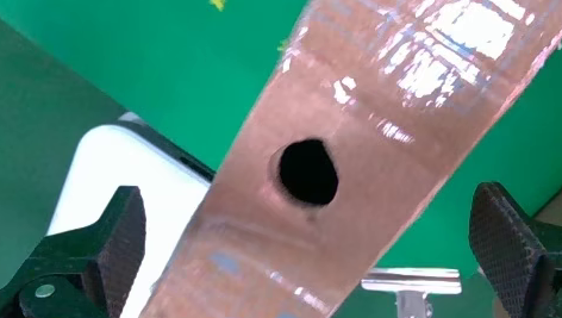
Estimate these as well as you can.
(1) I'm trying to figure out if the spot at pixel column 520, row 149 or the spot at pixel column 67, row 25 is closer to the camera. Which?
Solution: the spot at pixel column 520, row 149
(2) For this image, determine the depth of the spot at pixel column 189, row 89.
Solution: 42.3 cm
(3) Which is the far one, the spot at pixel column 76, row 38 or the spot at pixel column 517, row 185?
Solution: the spot at pixel column 76, row 38
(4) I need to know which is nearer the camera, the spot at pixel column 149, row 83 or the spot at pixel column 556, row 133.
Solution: the spot at pixel column 556, row 133
